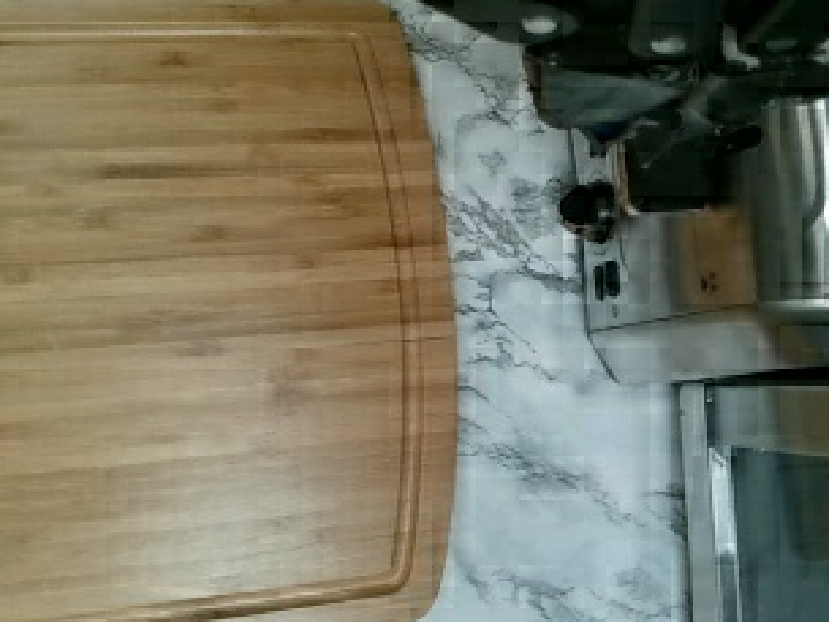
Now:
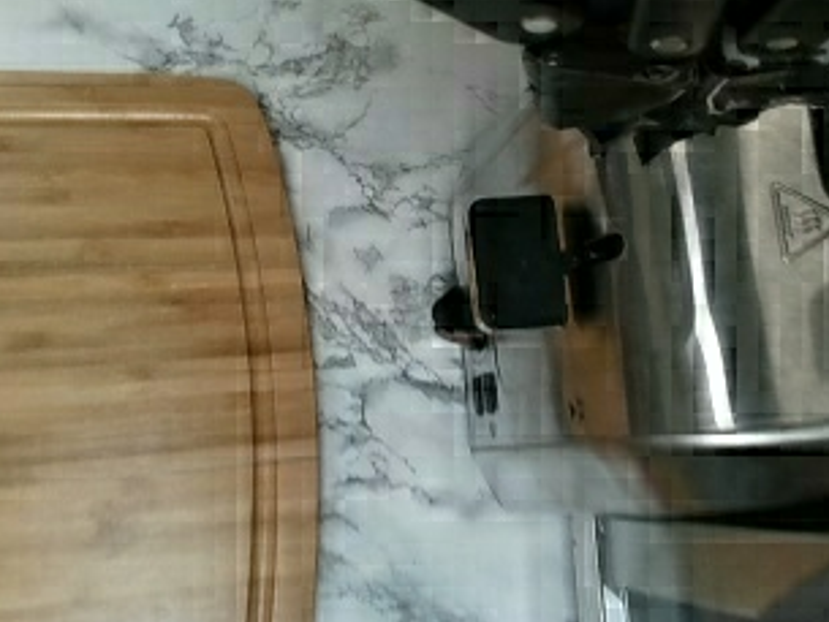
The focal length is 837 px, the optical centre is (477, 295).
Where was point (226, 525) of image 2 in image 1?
[382, 391]
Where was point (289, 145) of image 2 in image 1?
[420, 58]
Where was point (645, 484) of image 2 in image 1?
[771, 343]
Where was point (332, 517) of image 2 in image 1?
[466, 389]
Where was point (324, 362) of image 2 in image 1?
[455, 256]
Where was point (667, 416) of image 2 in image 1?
[794, 283]
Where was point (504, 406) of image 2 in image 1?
[627, 289]
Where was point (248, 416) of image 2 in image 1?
[396, 300]
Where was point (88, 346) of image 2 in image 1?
[260, 237]
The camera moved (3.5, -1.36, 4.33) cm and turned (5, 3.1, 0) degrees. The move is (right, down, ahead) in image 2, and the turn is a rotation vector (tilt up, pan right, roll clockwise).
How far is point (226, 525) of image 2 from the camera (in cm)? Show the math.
Match in image 1: (382, 391)
Lens distortion: small
Without the rotation = (382, 391) rotated by (-5, -3.1, 0) degrees = (334, 467)
Shift in x = 334 − 226 = 108 px
Pixels from centre = 334 − 477 = -143 px
Depth = (focal length × move right − pixels from centre × move ahead) ÷ shift = (837 × 3.5 − (-143) × 4.33) ÷ 108 = (2929.5 − (-619.19)) ÷ 108 = 3548.69 ÷ 108 = 32.9 cm
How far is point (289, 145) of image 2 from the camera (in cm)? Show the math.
Match in image 1: (420, 58)
Lens distortion: small
Without the rotation = (420, 58) rotated by (-5, -3.1, 0) degrees = (376, 134)
Shift in x = 376 − 289 = 87 px
Pixels from centre = 376 − 477 = -101 px
Depth = (focal length × move right − pixels from centre × move ahead) ÷ shift = (837 × 3.5 − (-101) × 4.33) ÷ 87 = (2929.5 − (-437.33)) ÷ 87 = 3366.83 ÷ 87 = 38.7 cm
